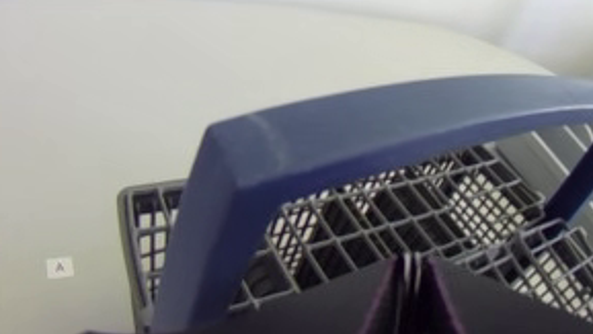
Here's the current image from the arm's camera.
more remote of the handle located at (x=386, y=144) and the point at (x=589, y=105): the point at (x=589, y=105)
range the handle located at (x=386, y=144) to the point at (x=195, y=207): 42 millimeters
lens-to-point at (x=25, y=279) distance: 251 millimeters
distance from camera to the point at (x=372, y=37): 644 millimeters
